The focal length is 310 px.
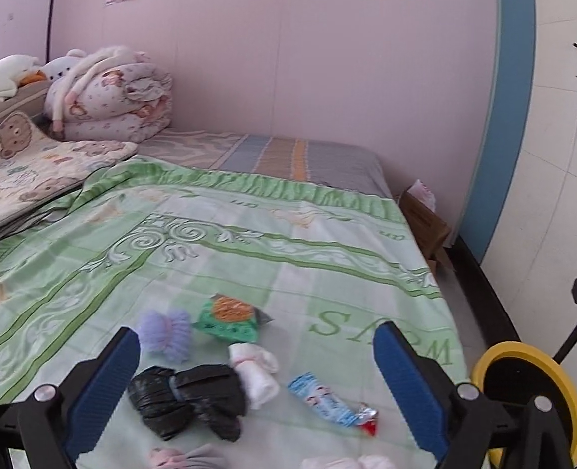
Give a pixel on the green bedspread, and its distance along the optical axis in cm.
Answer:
(235, 244), 56.8 cm

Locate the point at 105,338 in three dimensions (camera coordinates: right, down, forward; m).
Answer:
(-0.228, 0.131, 0.319)

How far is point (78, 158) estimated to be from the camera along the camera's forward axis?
86.4 cm

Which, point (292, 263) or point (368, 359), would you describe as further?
point (292, 263)

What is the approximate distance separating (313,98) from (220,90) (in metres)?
0.52

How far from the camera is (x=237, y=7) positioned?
1.32 metres

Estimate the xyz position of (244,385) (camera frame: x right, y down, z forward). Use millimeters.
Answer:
(-40, 147, 271)

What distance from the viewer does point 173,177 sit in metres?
0.88

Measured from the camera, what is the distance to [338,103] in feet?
4.96

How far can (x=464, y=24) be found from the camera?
3.806ft

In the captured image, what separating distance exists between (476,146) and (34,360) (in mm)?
1960

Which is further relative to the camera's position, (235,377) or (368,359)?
(368,359)

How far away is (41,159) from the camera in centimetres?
85.7

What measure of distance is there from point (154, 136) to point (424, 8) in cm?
161.7

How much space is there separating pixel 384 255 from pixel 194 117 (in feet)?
4.84

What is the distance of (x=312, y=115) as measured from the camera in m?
1.57

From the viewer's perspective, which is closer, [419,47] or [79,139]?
[79,139]

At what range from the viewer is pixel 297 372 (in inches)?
12.85
